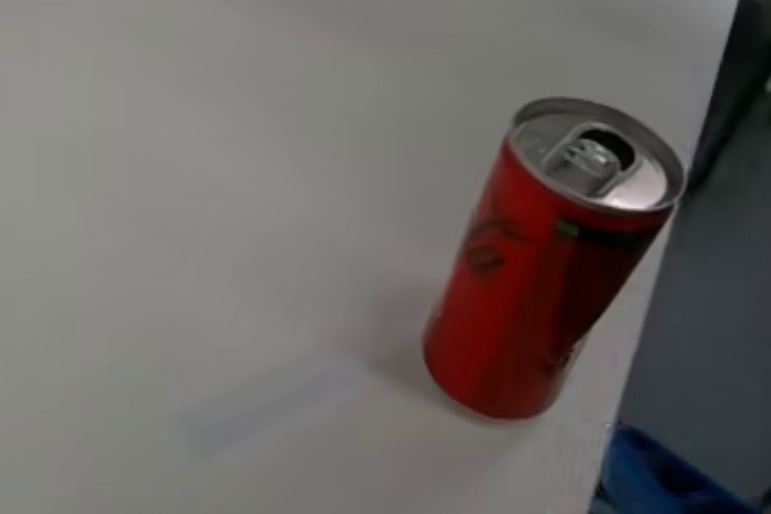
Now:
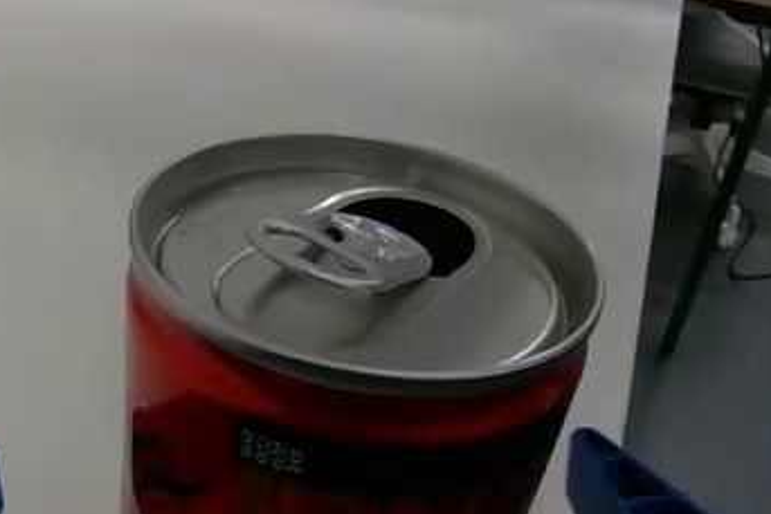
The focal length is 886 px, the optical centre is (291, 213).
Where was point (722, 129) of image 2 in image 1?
out of view
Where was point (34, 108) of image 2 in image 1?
out of view
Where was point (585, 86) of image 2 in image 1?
out of view
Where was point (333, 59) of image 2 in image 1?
out of view
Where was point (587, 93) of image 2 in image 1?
out of view
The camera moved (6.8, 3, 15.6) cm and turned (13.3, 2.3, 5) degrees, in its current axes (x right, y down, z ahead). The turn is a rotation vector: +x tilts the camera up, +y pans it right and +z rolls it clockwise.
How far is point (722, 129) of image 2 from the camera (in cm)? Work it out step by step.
Same point in image 1: out of view, so can't triangulate
Depth ≈ 240.7 cm
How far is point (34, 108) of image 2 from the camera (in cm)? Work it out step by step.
Same point in image 1: out of view, so can't triangulate
Depth ≈ 37.9 cm
